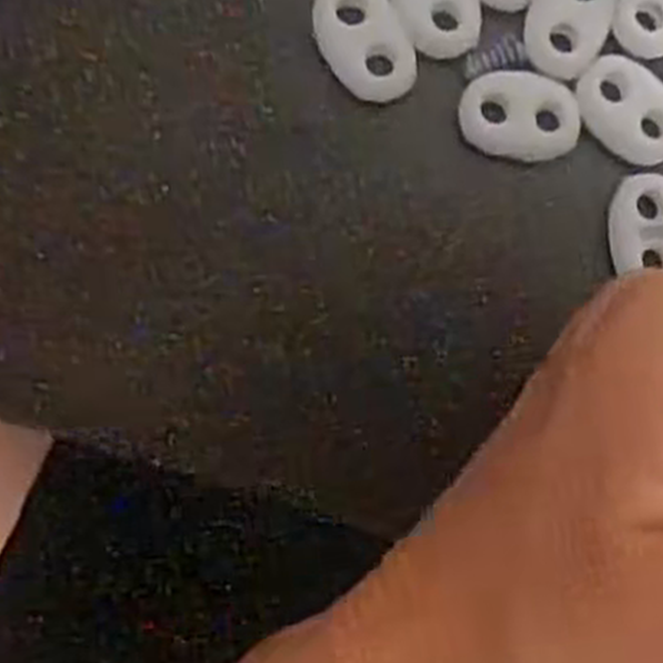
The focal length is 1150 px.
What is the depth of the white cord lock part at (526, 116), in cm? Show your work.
Endpoints: (457, 116), (580, 116)
True size ≈ 2.3 cm
Size in pixels = 580 - 457 = 123 px
Distance = focal length × true size / size in pixels = 1150 × 2.3 / 123 = 21.5 cm
